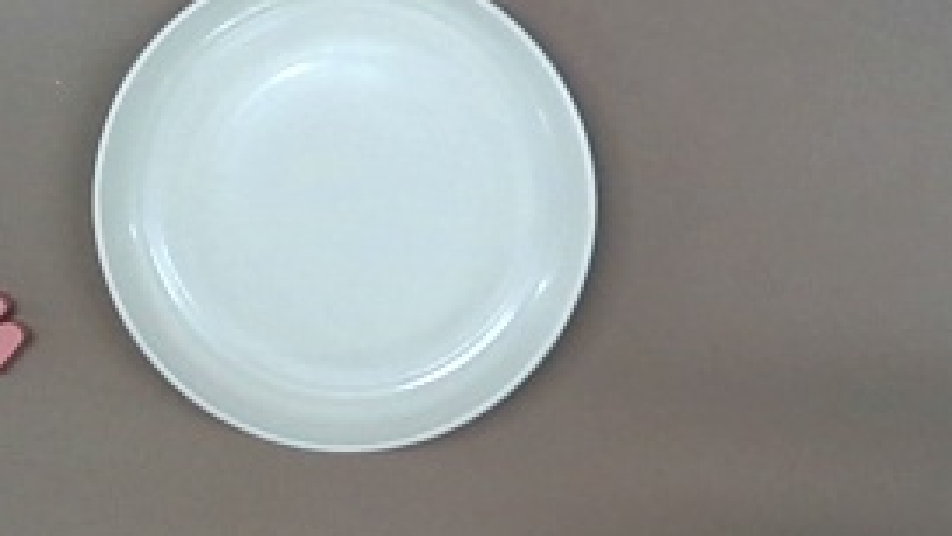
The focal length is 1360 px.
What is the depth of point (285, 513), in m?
0.579
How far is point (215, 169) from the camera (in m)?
0.551
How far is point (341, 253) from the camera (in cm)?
55.8
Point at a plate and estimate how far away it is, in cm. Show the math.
Location: (344, 183)
Edges: (96, 203), (593, 203)
Apparent size = 593 − 96 = 497 px
Real size ≈ 19.6 cm
Depth = focal length × real size ÷ apparent size = 1360 × 19.6 ÷ 497 = 53.6 cm
